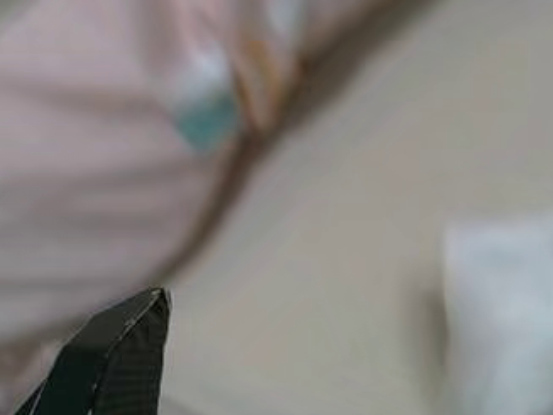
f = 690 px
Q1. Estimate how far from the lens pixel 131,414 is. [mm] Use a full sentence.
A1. As far as I can tell, pixel 131,414 is 90 mm from the camera.

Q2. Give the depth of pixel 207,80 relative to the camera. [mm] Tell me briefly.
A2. In camera coordinates, pixel 207,80 has a depth of 233 mm.

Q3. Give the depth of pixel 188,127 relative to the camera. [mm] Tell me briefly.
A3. Measured from the camera, pixel 188,127 is 249 mm away.

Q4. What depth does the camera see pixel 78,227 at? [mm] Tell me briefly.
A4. Along the camera's viewing axis, pixel 78,227 is 257 mm out.

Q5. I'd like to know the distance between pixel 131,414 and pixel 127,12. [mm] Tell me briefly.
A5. The Euclidean distance from pixel 131,414 to pixel 127,12 measures 156 mm.

